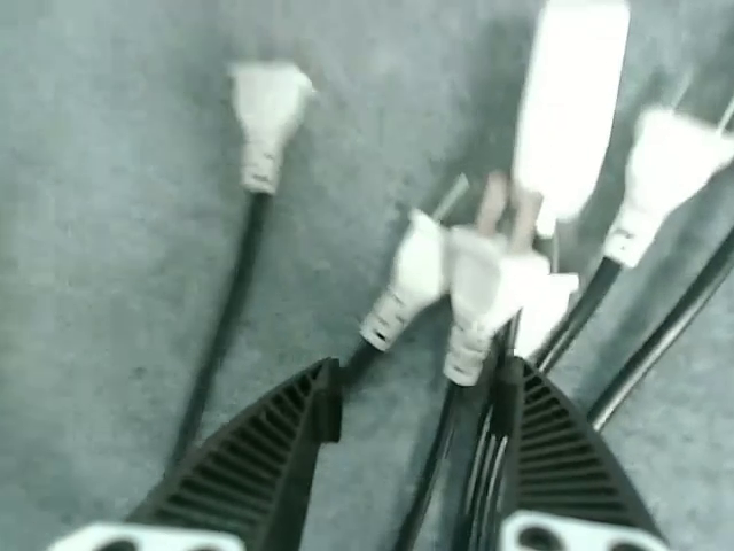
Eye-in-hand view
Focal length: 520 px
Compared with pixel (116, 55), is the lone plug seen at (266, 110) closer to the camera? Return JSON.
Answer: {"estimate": true}
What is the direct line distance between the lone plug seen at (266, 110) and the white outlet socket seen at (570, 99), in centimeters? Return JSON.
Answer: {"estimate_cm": 9.0}
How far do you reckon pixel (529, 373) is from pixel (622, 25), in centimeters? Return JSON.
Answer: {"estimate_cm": 8.4}
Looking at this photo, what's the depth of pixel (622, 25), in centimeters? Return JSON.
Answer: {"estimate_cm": 12.2}
